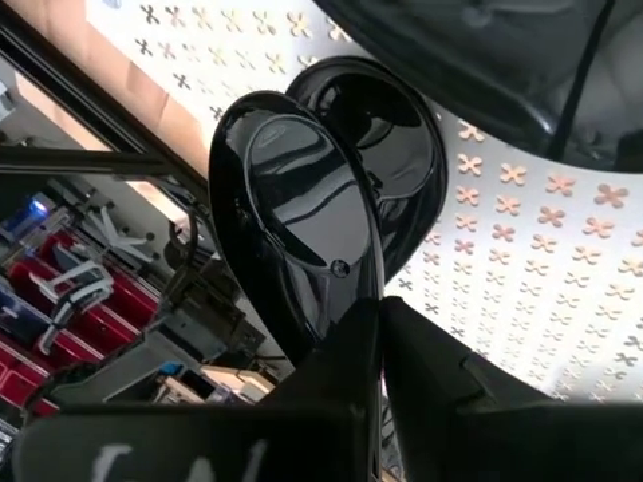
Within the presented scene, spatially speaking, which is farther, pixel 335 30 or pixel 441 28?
pixel 335 30

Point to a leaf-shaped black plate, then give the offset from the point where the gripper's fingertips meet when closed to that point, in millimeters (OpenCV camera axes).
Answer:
[299, 221], offset (-21, -25, 12)

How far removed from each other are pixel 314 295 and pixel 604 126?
85 millimetres

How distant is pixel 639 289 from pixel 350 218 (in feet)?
0.265

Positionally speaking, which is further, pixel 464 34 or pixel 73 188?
pixel 73 188

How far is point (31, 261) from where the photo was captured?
11.435 feet

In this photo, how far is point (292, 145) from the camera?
0.363 ft

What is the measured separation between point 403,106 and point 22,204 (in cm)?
421.2

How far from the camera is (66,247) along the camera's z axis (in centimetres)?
355.2

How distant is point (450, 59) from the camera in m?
0.067

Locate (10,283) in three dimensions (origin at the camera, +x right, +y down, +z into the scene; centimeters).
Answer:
(-255.0, 34.7, 365.2)

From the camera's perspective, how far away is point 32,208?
11.746ft

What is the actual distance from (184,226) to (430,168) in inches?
22.53

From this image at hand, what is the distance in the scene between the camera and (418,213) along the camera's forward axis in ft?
0.376

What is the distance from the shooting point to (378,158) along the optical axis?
0.110 meters

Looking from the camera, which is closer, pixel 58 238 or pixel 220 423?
pixel 220 423

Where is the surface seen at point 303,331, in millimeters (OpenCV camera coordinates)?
(-5, 27, 132)

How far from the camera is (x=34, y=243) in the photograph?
3422 mm
